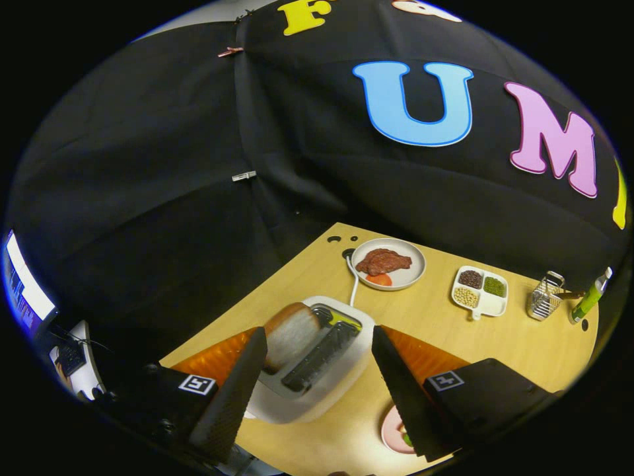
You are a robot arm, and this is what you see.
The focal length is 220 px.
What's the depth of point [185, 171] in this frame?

Approx. 59.9 centimetres.

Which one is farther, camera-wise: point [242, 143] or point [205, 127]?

Point [242, 143].

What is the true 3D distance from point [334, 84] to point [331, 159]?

Approx. 30.8 centimetres.

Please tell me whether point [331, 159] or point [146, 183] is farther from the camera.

Point [331, 159].

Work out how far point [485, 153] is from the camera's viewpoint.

Approx. 39.0 centimetres.

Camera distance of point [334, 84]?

Approx. 50.4 centimetres.

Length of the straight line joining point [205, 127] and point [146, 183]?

Approx. 29.8 centimetres.

